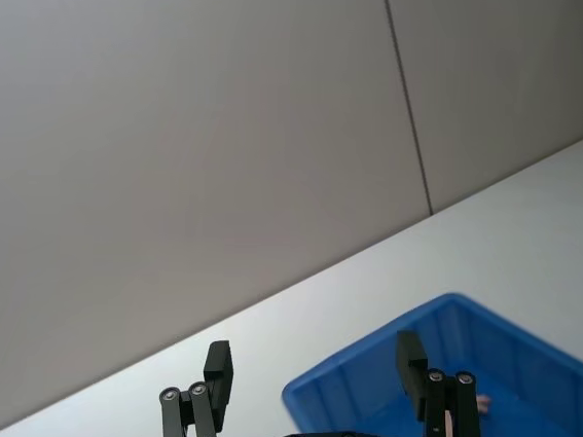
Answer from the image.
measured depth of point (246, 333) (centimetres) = 51.0
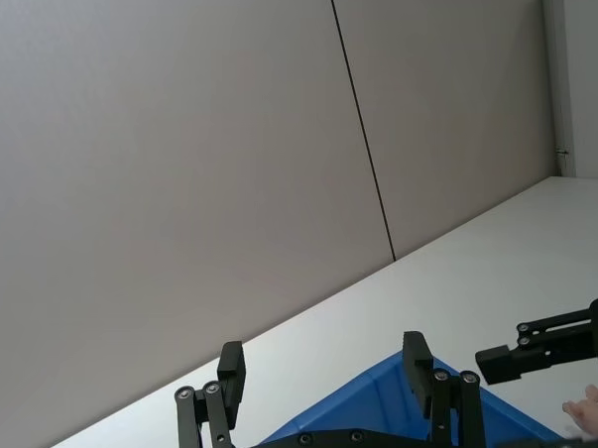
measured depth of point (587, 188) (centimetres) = 69.1
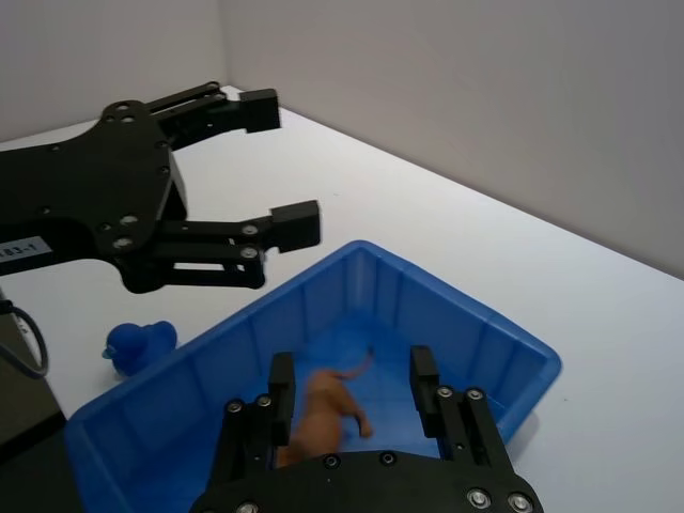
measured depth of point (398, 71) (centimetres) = 56.6
